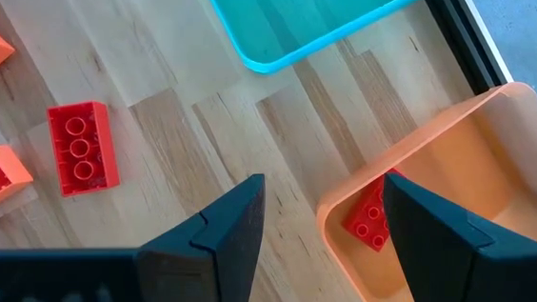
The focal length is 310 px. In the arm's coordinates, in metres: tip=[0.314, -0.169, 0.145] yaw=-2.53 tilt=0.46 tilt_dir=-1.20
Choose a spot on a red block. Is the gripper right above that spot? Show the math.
Red block: at (369, 217)
Where the gripper would land: (289, 170)
Offset right in the image ≈ 0.062 m
Offset up in the image ≈ -0.036 m
Image right, in the arm's axes = (cos(yaw), sin(yaw)) = (cos(-2.53), sin(-2.53)) = (-0.819, -0.574)
Image up, in the arm's axes = (-sin(yaw), cos(yaw)) = (0.574, -0.819)
Move = offset right · image right + offset up · image up = 0.062 · (-0.819, -0.574) + (-0.036) · (0.574, -0.819) = (-0.071, -0.006) m
Goal = tip + move = (0.314, -0.169) + (-0.071, -0.006) = (0.243, -0.175) m
Length of the move = √((-0.071)² + (-0.006)²) = 0.071 m
Lined up (within 0.02 m)? 0.071 ≥ 0.02, so no
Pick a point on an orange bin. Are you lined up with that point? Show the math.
Orange bin: at (521, 171)
Where the gripper would land: (289, 170)
Offset right in the image ≈ 0.206 m
Offset up in the image ≈ 0.001 m
Image right, in the arm's axes = (cos(yaw), sin(yaw)) = (cos(-2.53), sin(-2.53)) = (-0.819, -0.574)
Image up, in the arm's axes = (-sin(yaw), cos(yaw)) = (0.574, -0.819)
Move = offset right · image right + offset up · image up = 0.206 · (-0.819, -0.574) + 0.001 · (0.574, -0.819) = (-0.168, -0.119) m
Goal = tip + move = (0.314, -0.169) + (-0.168, -0.119) = (0.146, -0.288) m
Length of the move = √((-0.168)² + (-0.119)²) = 0.206 m
Lined up (within 0.02 m)? 0.206 ≥ 0.02, so no
